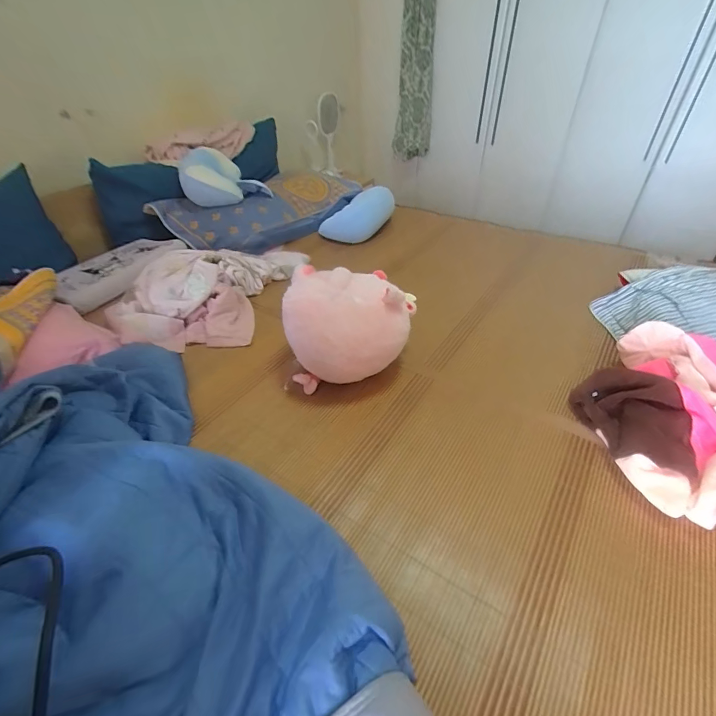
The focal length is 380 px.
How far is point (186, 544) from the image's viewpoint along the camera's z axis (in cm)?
52.7

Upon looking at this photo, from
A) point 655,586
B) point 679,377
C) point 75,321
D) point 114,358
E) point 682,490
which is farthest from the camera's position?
point 75,321

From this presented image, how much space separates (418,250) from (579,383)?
0.696 meters

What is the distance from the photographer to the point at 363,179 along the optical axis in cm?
227.3

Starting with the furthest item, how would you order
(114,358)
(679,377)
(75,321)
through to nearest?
(75,321) → (114,358) → (679,377)

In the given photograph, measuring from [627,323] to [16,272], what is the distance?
60.47 inches

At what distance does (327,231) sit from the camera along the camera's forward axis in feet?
4.585

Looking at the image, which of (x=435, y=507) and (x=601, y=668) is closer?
(x=601, y=668)

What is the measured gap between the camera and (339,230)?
4.640 ft

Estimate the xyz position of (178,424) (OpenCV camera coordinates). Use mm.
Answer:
(-355, 131, 750)

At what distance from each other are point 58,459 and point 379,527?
0.544m

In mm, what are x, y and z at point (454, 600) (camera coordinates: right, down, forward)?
(132, 329, 516)

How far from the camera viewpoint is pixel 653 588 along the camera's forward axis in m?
0.509

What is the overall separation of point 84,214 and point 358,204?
0.960 metres

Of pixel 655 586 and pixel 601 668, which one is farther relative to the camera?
pixel 655 586

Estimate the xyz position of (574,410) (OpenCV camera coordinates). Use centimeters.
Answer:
(41.4, 10.0, 72.4)

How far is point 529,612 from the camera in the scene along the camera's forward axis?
19.64 inches

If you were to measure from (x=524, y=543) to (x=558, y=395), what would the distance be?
30.9 centimetres

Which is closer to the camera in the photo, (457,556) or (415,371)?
(457,556)

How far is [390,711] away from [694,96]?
2.325 m

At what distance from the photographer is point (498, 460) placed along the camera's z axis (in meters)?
0.685

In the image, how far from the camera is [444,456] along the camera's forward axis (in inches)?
27.28

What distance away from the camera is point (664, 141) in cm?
173.3
